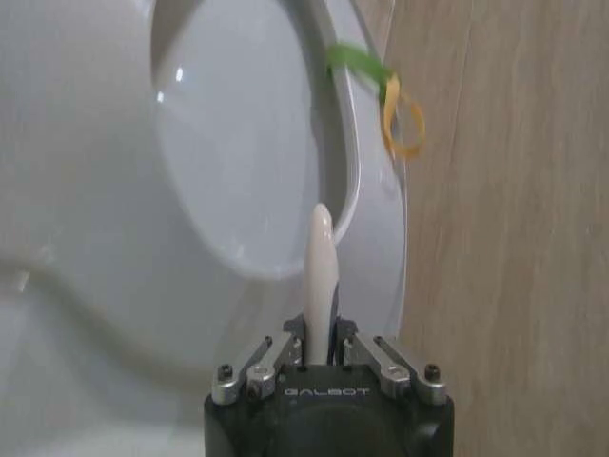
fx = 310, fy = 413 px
how far is it the toilet brush @ (321, 276) to the spot at pixel (108, 29)
Round it. 0.17 m
From the viewpoint of this shot, is the spot at pixel (123, 401) under 0.4 m away? yes
Could you estimate how far the toilet brush @ (321, 276) is from the camera? Round it. 0.18 m
If you measured from the camera, would the spot at pixel (100, 288) or the spot at pixel (465, 166) be closer? the spot at pixel (100, 288)
How far is the spot at pixel (290, 256) from me, looking through this camera? Round it. 0.34 m
